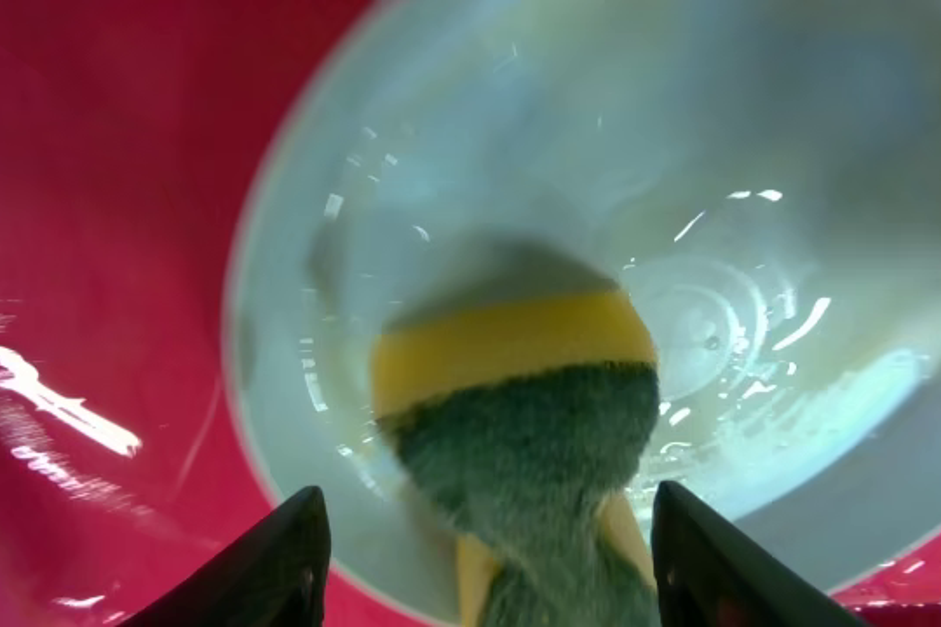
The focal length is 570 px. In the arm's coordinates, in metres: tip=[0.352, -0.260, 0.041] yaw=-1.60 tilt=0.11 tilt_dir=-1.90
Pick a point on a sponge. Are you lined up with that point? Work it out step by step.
Sponge: at (514, 377)
Where the gripper would land: (483, 461)
Offset right in the picture: about 0.006 m
Offset up in the picture: about 0.016 m
Picture right, in the arm's axes = (cos(yaw), sin(yaw)) = (cos(-1.60), sin(-1.60)) = (-0.029, -1.000)
Picture up, in the arm's axes = (-sin(yaw), cos(yaw)) = (1.000, -0.029)
Move = offset right * picture right + offset up * picture up = 0.006 * (-0.029, -1.000) + 0.016 * (1.000, -0.029) = (0.016, -0.006) m
Target = tip + move = (0.352, -0.260) + (0.016, -0.006) = (0.368, -0.266) m
Distance to move = sqrt(0.016^2 + (-0.006)^2) = 0.017 m
Lined up (within 0.02 m)? 0.017 < 0.02, so yes
